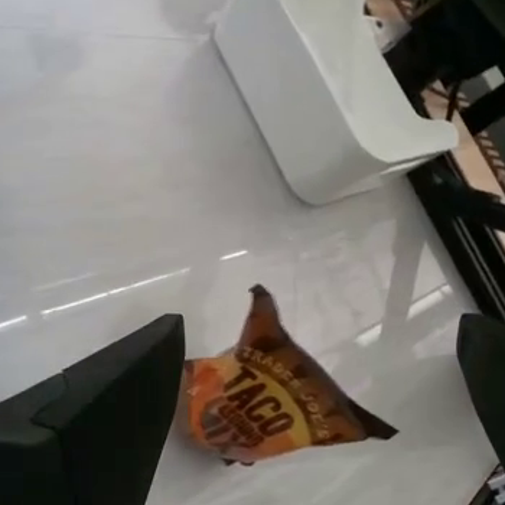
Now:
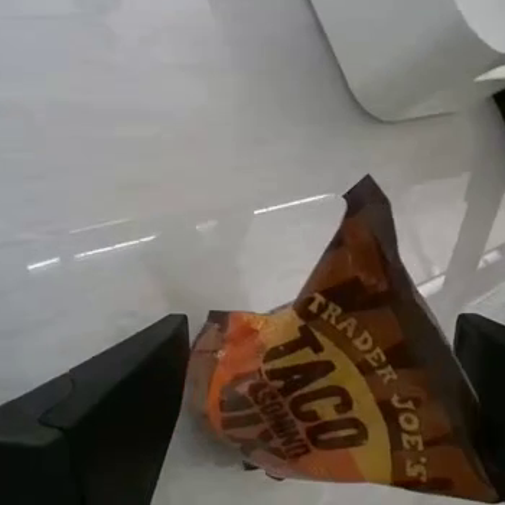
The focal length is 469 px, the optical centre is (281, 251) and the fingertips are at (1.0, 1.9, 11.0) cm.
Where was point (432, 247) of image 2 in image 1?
[360, 302]
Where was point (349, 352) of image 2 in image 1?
[272, 375]
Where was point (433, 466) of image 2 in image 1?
[331, 428]
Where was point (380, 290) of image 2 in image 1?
[280, 340]
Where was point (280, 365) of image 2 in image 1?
[234, 391]
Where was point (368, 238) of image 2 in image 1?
[268, 312]
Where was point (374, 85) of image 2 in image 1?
[304, 184]
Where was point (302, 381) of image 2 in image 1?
[248, 398]
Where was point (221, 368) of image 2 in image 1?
[196, 400]
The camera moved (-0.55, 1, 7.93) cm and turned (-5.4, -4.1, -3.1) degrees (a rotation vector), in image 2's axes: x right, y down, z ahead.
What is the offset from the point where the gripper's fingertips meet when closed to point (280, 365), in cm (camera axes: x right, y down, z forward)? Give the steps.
In image 1: (234, 391)
Lens distortion: small
Without the rotation = (234, 391) rotated by (5.4, 4.1, 3.1) degrees = (262, 342)
Disparity in y = 342 - 365 = -23 px
Pixels from centre = 342 - 251 = 91 px
Depth = (focal length * move down - pixels from centre * move ahead) / disparity = (469 * 1 - 91 * 7.93) / (-23) = (469 - 721.63) / (-23) = -252.63 / (-23) = 11.0 cm
Right of the camera = (x - centre x) * depth / focal length = (280 - 281) * 11.0 / 469 = 0.0 cm
Down from the camera = (y - centre y) * depth / focal length = (365 - 251) * 11.0 / 469 = 2.7 cm
Offset = (right, down, depth) - fingertips = (0.0, 2.7, 11.0) - (1.0, 1.9, 11.0) = (-1.0, 0.8, 0.0) cm
Between the fingers? yes
